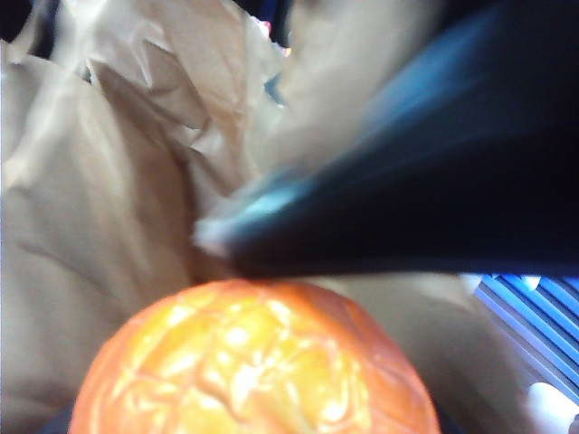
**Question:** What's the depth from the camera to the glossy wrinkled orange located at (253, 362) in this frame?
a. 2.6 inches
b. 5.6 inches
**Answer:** a. 2.6 inches

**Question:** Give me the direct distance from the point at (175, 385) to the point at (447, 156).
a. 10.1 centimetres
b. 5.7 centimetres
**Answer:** b. 5.7 centimetres

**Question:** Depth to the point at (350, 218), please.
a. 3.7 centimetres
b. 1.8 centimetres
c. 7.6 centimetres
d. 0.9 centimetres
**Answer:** c. 7.6 centimetres

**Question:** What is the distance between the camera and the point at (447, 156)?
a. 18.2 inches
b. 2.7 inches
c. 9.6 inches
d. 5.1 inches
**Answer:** b. 2.7 inches

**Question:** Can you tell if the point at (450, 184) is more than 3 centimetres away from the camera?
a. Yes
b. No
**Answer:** a. Yes

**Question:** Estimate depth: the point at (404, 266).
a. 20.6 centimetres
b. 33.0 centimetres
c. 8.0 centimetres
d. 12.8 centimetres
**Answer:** c. 8.0 centimetres

